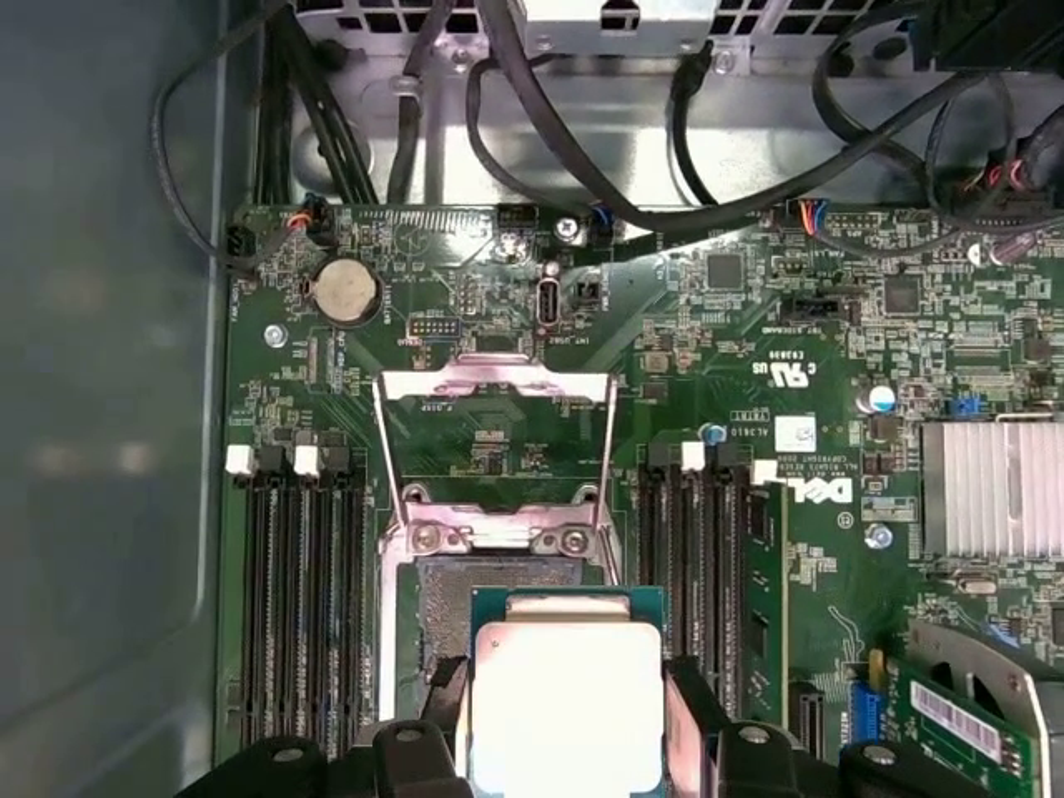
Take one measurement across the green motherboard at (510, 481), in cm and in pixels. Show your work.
Actual span: about 22.3 cm
Opposite edges: (225, 481), (920, 483)
Span in the image = sqrt((920 - 225)^2 + (483 - 481)^2) = 695 px
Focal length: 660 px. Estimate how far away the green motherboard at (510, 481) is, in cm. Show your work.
Distance = focal length * actual span / span in the image = 660 * 22.3 / 695 = 21.2 cm
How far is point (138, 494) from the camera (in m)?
0.172
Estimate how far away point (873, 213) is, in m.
0.216
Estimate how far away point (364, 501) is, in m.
0.212
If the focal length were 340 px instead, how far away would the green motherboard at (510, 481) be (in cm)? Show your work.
Distance = focal length * actual span / span in the image = 340 * 22.3 / 695 = 10.9 cm
